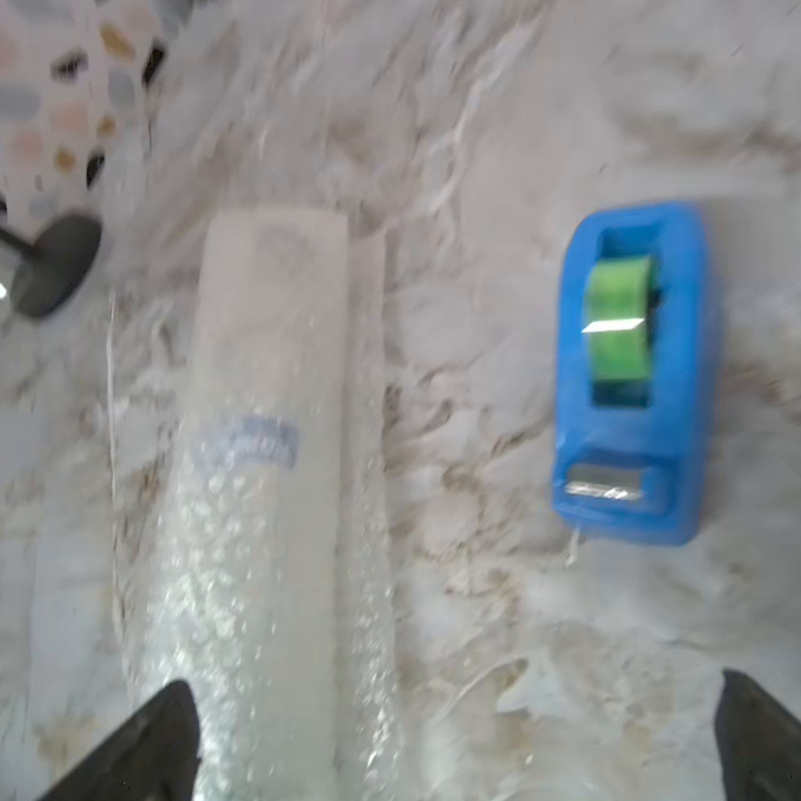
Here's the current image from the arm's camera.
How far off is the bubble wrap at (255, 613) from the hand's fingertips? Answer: About 146 mm.
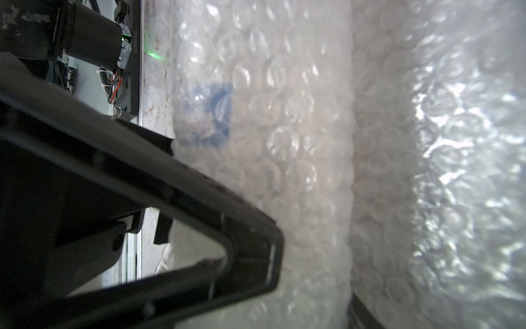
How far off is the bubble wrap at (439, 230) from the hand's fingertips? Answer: About 80 mm.
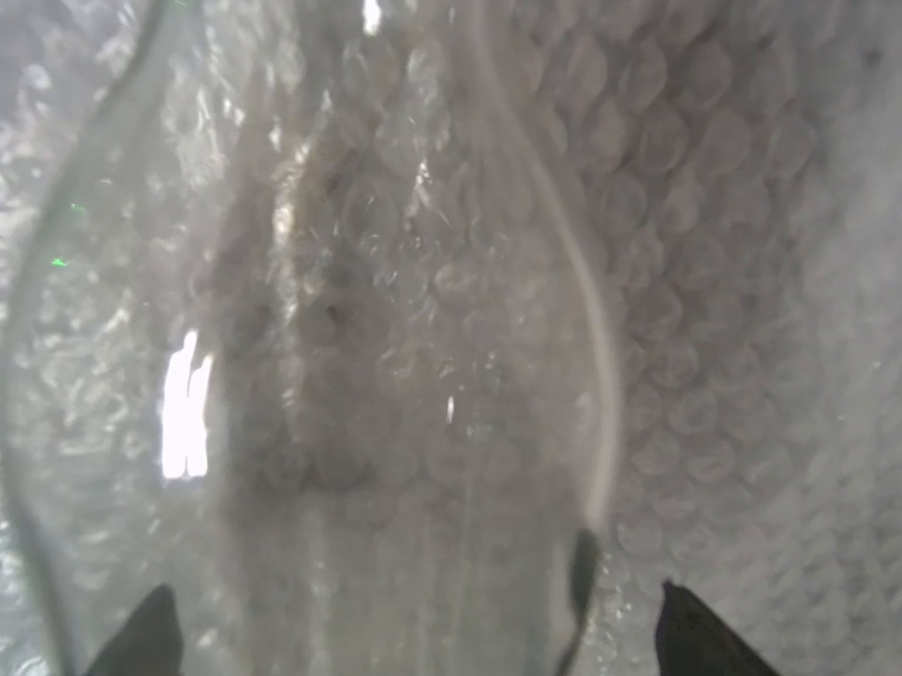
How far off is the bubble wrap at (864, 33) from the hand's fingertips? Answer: About 119 mm.
